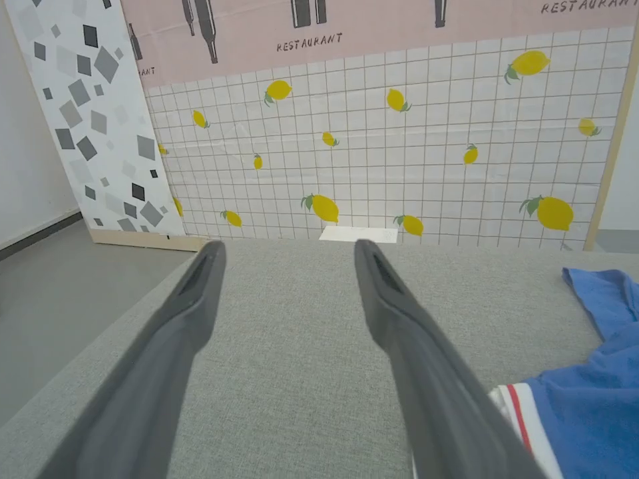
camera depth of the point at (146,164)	110.1 cm.
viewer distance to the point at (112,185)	119.7 cm.
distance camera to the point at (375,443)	22.7 cm.
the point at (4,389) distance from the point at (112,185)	78.1 cm.
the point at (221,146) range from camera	99.5 cm.
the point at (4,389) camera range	71.4 cm.
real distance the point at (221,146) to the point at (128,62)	39.7 cm.
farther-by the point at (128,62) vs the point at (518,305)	58.6 cm.
